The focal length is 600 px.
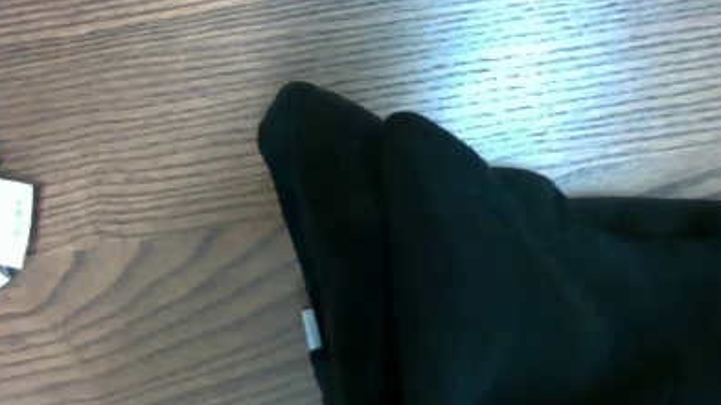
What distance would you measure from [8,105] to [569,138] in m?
0.242

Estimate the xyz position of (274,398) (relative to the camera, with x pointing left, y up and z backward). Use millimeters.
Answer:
(40, -92, -282)

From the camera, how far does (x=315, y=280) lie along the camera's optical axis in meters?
0.266

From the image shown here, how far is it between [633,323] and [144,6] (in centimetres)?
24.9

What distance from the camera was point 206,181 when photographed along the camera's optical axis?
10.68 inches

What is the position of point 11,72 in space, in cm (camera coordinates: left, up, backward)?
(14.6, 5.4, -27.2)

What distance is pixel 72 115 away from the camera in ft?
0.893

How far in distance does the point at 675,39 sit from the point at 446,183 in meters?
0.117

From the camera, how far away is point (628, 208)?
256 millimetres

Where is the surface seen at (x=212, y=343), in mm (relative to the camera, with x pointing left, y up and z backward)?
(67, -65, -281)

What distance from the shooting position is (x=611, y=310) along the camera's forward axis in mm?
251

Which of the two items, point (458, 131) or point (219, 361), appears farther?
point (219, 361)

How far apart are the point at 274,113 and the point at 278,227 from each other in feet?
0.163

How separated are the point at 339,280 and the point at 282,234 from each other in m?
0.035

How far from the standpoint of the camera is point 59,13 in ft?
0.876

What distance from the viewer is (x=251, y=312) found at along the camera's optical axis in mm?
278

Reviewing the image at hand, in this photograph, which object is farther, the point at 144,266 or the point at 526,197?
the point at 144,266

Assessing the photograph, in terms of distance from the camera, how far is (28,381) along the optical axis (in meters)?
0.290

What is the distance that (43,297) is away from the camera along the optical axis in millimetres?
284

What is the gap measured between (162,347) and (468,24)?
199 millimetres

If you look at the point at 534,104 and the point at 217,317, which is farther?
the point at 217,317
